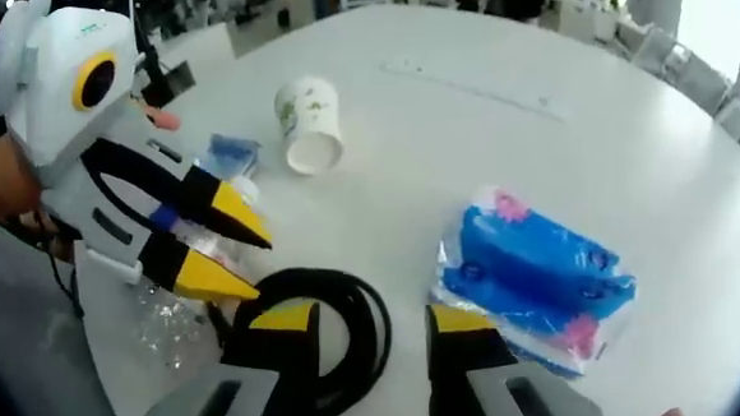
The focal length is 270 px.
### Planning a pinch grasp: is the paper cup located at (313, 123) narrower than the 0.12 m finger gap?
Yes.

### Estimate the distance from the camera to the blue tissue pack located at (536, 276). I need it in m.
0.135

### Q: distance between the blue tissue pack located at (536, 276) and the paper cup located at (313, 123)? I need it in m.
0.210

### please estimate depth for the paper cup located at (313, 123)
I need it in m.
0.231

